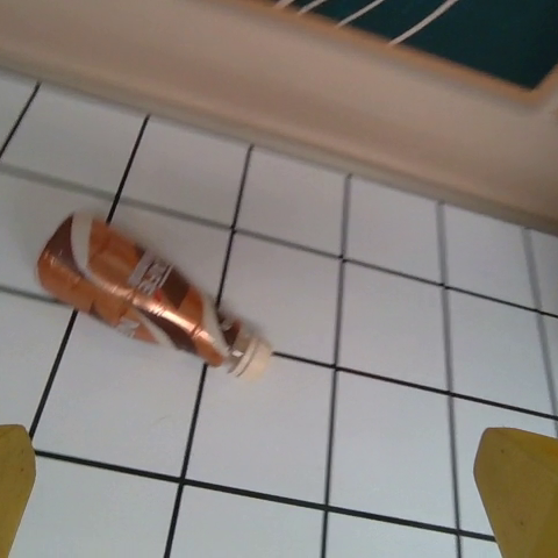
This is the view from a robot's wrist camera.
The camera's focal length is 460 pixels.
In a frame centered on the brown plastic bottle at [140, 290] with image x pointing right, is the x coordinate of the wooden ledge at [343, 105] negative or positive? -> positive
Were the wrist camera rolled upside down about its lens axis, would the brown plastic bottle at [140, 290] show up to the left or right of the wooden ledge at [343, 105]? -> right
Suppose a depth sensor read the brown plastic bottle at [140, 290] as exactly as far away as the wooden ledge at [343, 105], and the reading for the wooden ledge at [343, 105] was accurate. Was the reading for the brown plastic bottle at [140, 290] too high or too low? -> too high
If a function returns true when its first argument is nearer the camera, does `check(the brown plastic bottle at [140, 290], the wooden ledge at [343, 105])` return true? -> yes
